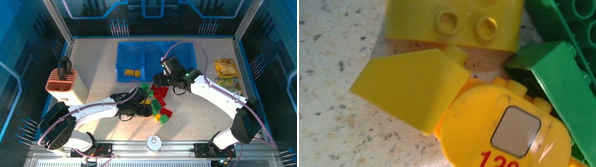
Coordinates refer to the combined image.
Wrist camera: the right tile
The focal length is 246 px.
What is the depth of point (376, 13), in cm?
10.6
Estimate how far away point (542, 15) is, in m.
0.117
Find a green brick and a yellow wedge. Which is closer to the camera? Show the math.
Green brick: at (569, 99), depth ≈ 10.7 cm
Yellow wedge: at (408, 86), depth ≈ 8.5 cm
Compare the depths: 8.5 < 10.7
Answer: yellow wedge
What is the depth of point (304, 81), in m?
0.102
